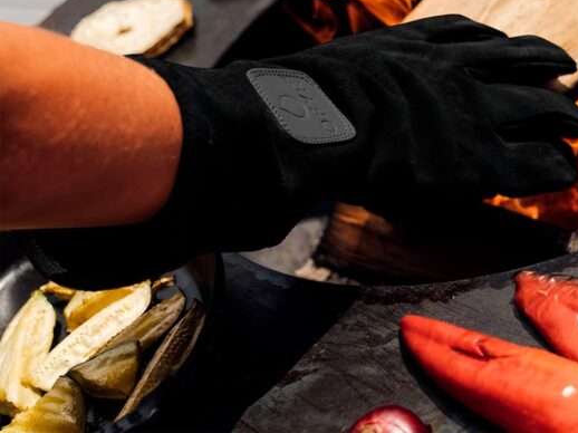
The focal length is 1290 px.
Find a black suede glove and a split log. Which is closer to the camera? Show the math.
Black suede glove: pixel (347, 141), depth: about 67.8 cm
Split log: pixel (434, 246), depth: about 83.4 cm
Depths: 67.8 < 83.4
Answer: black suede glove
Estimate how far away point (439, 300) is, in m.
0.659
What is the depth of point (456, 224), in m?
0.825
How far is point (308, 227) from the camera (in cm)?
98.8
